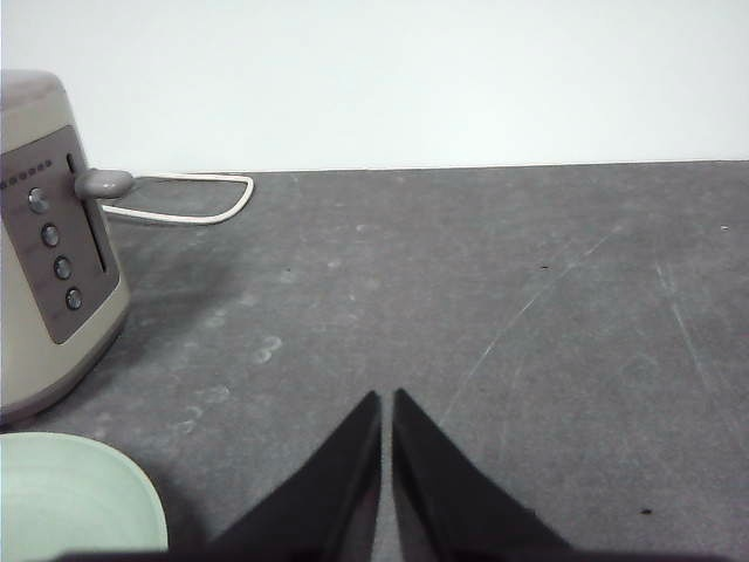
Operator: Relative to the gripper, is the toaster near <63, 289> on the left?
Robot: yep
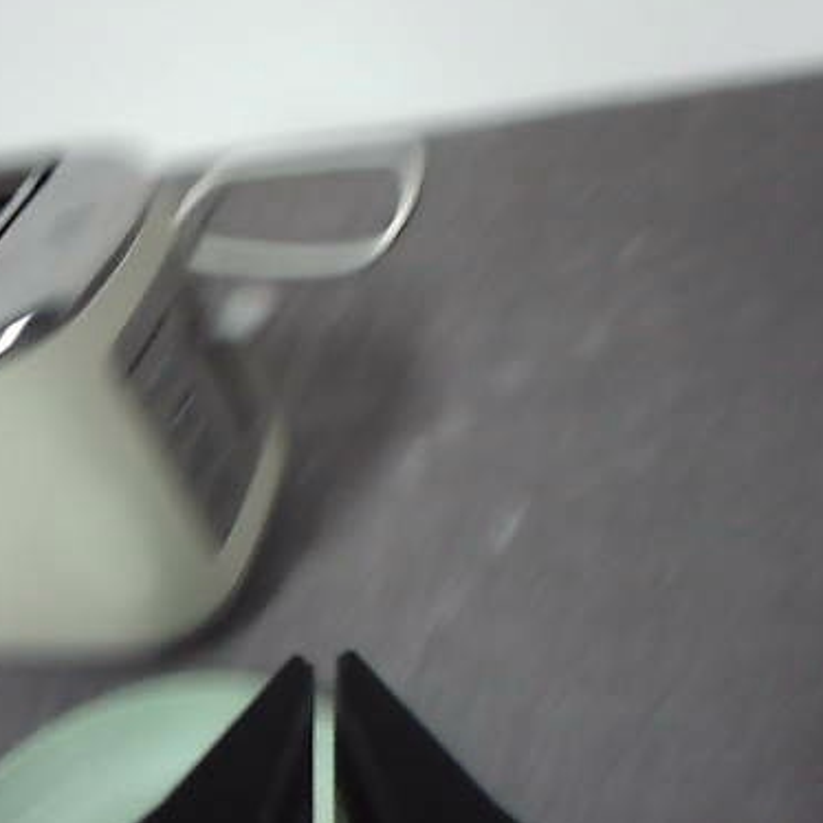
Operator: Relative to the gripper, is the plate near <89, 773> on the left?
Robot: yep
